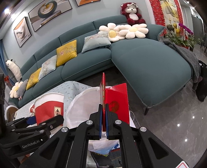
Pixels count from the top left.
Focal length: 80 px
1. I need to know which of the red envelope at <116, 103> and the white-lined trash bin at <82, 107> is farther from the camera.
I think the white-lined trash bin.
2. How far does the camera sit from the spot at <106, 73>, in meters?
1.266 m or so.
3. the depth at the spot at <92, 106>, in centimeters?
The spot at <92, 106> sits about 42.4 cm away.
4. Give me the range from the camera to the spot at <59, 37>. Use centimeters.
The depth is 115.8 cm.
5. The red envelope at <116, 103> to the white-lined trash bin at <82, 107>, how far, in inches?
Roughly 10.9 in in a straight line.
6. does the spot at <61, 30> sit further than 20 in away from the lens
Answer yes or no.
Yes
